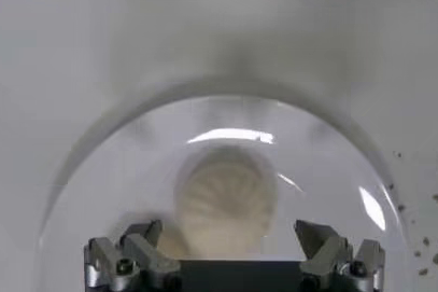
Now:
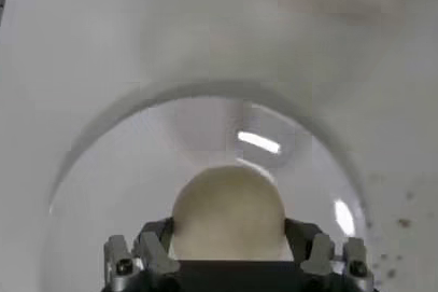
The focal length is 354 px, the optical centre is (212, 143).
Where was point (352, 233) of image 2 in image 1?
[385, 221]
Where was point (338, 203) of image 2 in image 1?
[363, 190]
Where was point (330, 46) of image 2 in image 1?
[323, 22]
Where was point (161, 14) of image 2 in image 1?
[135, 20]
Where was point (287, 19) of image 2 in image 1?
[271, 1]
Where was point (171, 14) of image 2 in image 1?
[145, 18]
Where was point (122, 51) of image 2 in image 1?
[99, 67]
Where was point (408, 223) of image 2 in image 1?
out of view
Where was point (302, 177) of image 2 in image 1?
[318, 168]
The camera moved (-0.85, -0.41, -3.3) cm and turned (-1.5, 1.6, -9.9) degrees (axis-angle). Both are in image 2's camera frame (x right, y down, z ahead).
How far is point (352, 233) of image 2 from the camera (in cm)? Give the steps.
Same point in image 1: (385, 221)
Lens distortion: small
Corrected for the turn = (385, 221) rotated by (1.5, -1.6, 9.9) degrees = (357, 238)
Disparity in x = 357 - 352 = 5 px, too small to triangulate
Estimated depth ≈ 35.6 cm
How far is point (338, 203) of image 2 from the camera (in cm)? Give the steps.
Same point in image 1: (363, 190)
Lens distortion: small
Corrected for the turn = (363, 190) rotated by (1.5, -1.6, 9.9) degrees = (342, 204)
Disparity in x = 342 - 338 = 4 px, too small to triangulate
Estimated depth ≈ 35.3 cm
